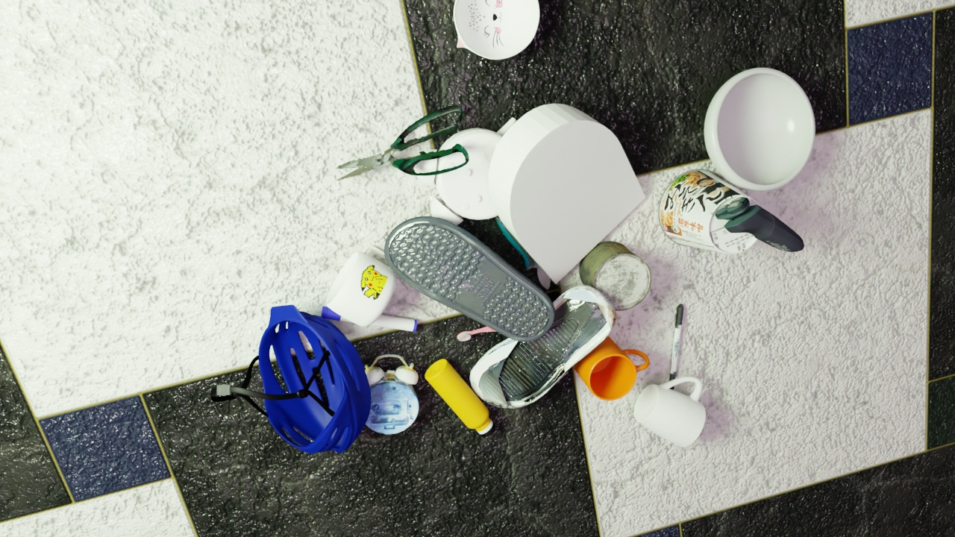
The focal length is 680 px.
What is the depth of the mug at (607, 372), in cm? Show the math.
Edge pixels: (591, 393), (641, 350)
Physical size parallel to the image plane ≈ 10.2 cm
Apparent size = √((641 - 591)² + (393 - 350)²) = 66 px
Depth = focal length · physical size / apparent size = 680 · 10.2 / 66 = 105.1 cm
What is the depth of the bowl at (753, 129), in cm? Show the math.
Edge pixels: (759, 67), (759, 190)
Physical size parallel to the image plane ≈ 18.2 cm
Apparent size = 190 - 67 = 123 px
Depth = focal length · physical size / apparent size = 680 · 18.2 / 123 = 100.6 cm
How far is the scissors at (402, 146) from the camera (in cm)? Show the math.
Edge pixels: (338, 179), (463, 147)
Physical size parallel to the image plane ≈ 17.8 cm
Apparent size = √((463 - 338)² + (179 - 147)²) = 129 px
Depth = focal length · physical size / apparent size = 680 · 17.8 / 129 = 93.8 cm
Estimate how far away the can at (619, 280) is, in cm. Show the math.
Edge pixels: (588, 253), (644, 297)
Physical size parallel to the image plane ≈ 11.0 cm
Apparent size = √((644 - 588)² + (297 - 253)²) = 71 px
Depth = focal length · physical size / apparent size = 680 · 11.0 / 71 = 105.4 cm
